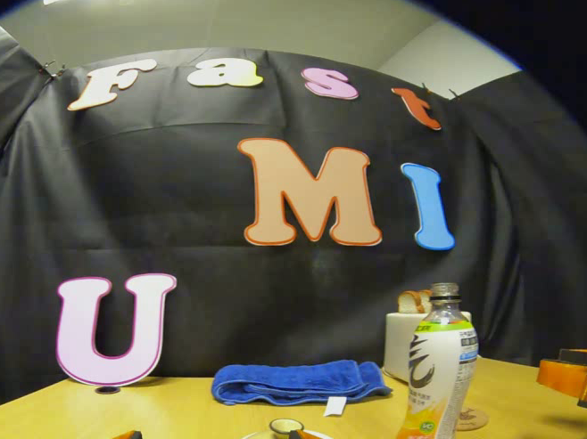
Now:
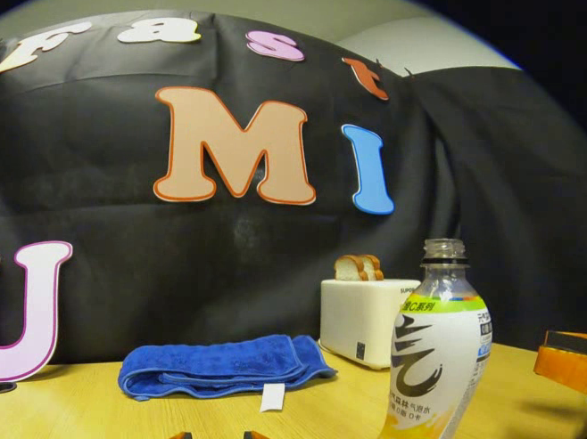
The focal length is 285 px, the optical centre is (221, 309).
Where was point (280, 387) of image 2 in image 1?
[342, 399]
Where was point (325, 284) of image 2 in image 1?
[389, 317]
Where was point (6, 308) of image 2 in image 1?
[115, 326]
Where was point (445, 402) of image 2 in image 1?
[440, 391]
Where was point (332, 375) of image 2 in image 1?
[387, 393]
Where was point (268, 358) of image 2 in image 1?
[335, 378]
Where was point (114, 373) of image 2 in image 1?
[207, 384]
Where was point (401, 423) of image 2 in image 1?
[413, 408]
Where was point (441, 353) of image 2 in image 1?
[433, 357]
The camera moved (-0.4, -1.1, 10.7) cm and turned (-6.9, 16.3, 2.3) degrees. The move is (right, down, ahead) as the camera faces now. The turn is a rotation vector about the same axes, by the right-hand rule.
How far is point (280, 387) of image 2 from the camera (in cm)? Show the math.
In image 1: (342, 399)
Lens distortion: too large to triangulate
Estimated depth ≈ 38.1 cm
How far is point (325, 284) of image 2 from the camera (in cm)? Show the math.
In image 1: (389, 317)
Lens distortion: too large to triangulate
Estimated depth ≈ 60.6 cm
